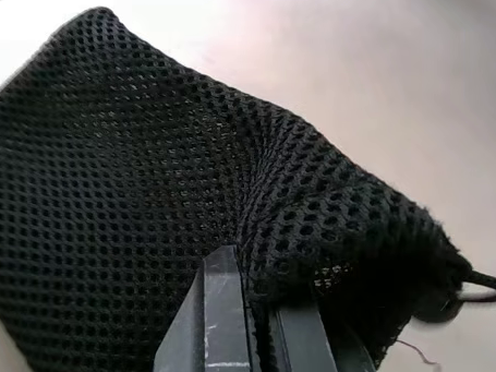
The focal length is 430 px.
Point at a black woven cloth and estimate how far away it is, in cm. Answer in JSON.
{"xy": [82, 199], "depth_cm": 12.8}
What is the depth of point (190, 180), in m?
0.128
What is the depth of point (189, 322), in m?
0.067
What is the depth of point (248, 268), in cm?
7.3
